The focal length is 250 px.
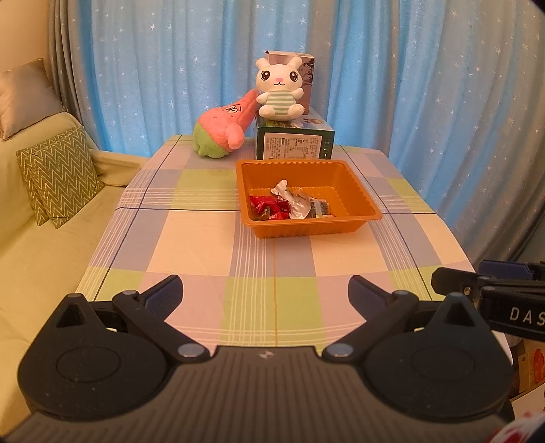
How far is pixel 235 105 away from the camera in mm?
721

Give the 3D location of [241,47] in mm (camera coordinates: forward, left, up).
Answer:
(833, 96, 655)

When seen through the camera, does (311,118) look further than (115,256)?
Yes

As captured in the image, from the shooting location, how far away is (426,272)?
1.425 feet

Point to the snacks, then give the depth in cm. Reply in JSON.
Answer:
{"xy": [290, 206], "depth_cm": 53.3}

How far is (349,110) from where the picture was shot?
0.92 metres

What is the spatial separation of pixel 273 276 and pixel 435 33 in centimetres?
99.6

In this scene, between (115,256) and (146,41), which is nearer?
(115,256)

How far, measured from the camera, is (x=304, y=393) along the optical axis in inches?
1.78

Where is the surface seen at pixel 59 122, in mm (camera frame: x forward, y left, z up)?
(942, 1089, 492)

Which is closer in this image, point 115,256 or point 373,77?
point 115,256

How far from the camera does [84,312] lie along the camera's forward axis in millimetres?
66

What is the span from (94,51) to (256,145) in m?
1.10

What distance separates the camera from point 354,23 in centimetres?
67.9

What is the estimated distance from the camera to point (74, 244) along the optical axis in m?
0.83

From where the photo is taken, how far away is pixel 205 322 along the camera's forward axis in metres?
0.34

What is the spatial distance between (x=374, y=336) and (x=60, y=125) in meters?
1.50

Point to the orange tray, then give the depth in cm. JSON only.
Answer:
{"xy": [354, 191], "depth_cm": 54.9}

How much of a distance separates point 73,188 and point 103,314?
1.24 metres
